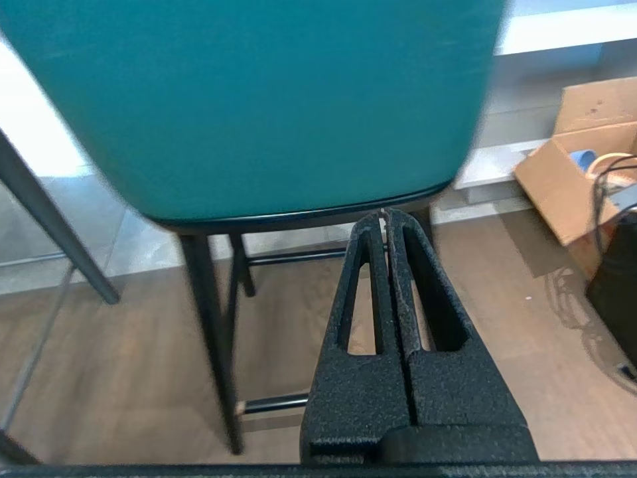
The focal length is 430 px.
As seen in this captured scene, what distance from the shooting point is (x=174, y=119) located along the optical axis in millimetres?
327

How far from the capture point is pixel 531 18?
955mm

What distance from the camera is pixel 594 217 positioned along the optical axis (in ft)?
2.696

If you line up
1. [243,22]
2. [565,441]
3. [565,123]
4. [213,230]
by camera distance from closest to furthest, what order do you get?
1. [243,22]
2. [213,230]
3. [565,441]
4. [565,123]

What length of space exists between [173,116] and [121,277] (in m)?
0.940

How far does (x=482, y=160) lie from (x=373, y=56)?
0.975 m

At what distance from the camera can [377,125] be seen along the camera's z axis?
0.336m

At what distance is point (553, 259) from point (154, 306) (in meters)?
0.980

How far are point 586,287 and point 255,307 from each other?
0.766 meters

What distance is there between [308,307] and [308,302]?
0.054 ft

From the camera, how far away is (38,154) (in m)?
1.627

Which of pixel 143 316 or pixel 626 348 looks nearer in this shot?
pixel 626 348

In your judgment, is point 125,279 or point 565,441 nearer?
point 565,441

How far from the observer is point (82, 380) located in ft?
3.136

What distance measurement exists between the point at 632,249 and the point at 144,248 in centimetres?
116.2

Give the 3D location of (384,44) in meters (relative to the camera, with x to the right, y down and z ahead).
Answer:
(0.045, -0.131, 0.285)

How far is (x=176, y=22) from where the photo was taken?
27.0 centimetres

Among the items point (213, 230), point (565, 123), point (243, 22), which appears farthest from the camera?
point (565, 123)

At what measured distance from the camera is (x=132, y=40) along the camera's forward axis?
0.279m

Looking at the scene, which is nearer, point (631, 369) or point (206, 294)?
point (206, 294)

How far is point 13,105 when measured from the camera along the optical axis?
1.926 m

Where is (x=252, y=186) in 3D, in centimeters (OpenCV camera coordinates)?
(-5.7, -4.6, 38.3)

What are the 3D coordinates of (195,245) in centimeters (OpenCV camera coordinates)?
(-13.9, 0.7, 50.2)
